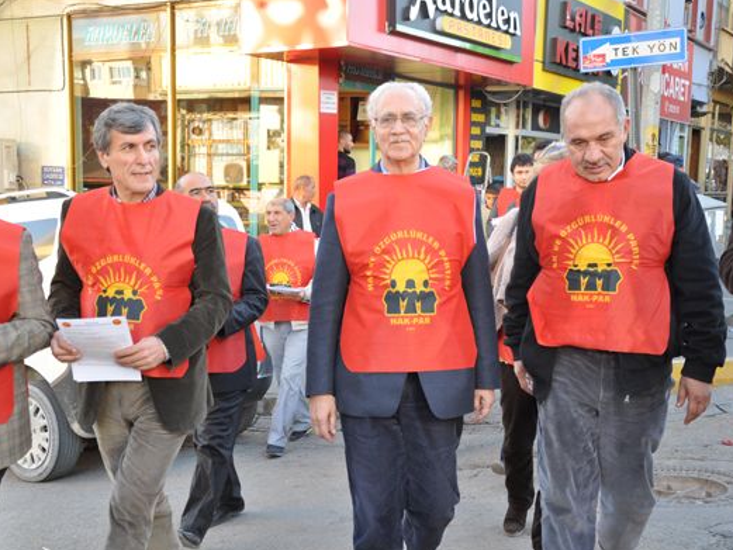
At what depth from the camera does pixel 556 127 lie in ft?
63.6

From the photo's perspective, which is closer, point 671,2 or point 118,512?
point 118,512

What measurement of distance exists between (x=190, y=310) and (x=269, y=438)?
3.36 meters

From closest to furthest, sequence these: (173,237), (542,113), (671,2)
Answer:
1. (173,237)
2. (542,113)
3. (671,2)

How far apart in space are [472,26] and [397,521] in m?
11.0

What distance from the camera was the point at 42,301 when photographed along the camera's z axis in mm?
3169

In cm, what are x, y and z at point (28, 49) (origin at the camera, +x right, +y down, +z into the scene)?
(-494, -330, 1323)

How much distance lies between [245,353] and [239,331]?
146 mm

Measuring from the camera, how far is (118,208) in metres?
3.43

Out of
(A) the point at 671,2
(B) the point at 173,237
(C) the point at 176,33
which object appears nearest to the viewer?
(B) the point at 173,237

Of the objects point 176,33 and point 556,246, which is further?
point 176,33

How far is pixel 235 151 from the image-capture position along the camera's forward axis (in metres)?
12.4

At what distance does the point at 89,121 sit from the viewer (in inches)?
521

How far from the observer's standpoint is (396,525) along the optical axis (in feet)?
11.4

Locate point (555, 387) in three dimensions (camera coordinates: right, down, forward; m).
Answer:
(0.74, 0.44, 3.53)

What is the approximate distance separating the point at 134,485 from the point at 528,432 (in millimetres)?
2170

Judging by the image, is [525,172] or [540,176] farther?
[525,172]

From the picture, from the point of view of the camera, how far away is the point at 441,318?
11.3 ft

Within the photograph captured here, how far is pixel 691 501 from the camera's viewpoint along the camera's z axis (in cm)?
530

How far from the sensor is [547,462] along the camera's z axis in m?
3.58

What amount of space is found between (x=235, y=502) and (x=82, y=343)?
2270 mm

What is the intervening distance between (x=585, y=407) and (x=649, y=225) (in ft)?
2.40

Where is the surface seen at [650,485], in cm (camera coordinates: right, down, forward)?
(112, 83, 356)
